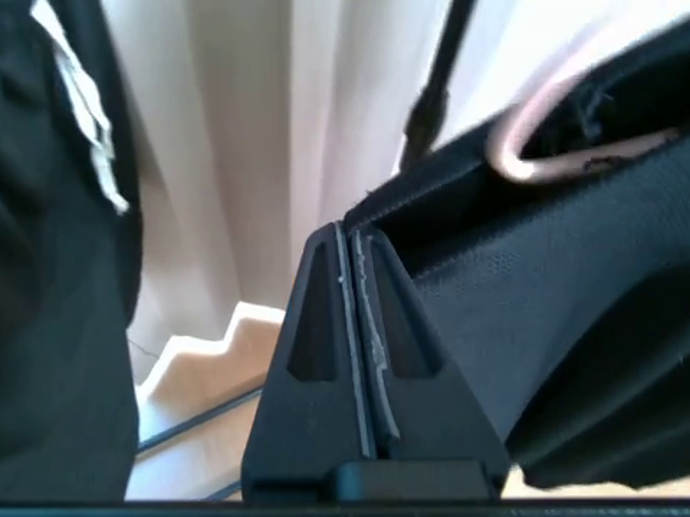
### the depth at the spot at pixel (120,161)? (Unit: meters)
0.382 meters

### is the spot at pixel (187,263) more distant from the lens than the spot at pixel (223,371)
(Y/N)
N

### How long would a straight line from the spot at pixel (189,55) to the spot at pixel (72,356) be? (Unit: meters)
0.409 meters

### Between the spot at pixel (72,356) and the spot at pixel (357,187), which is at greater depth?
The spot at pixel (357,187)

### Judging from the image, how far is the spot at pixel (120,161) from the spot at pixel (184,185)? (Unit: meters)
0.308 meters

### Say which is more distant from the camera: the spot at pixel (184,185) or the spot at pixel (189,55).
The spot at pixel (184,185)

